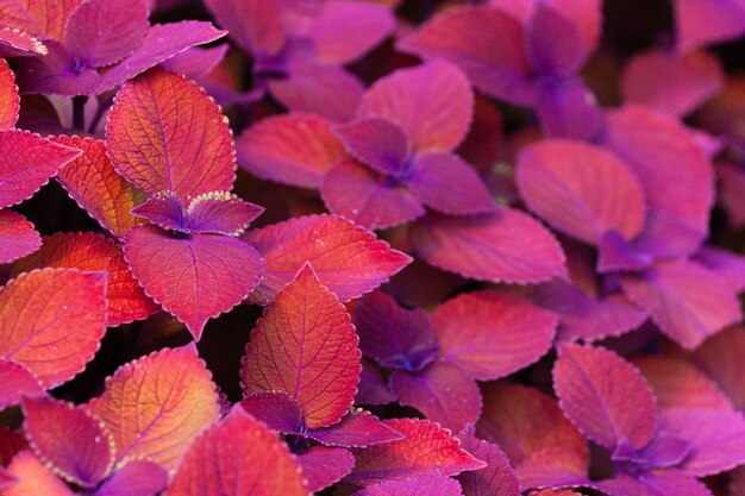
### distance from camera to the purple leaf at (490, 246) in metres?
0.647

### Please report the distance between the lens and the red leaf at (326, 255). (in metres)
0.558

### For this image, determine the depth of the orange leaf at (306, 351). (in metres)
0.524

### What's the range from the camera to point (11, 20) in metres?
0.585

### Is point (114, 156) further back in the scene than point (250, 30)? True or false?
false

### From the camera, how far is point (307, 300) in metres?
0.520

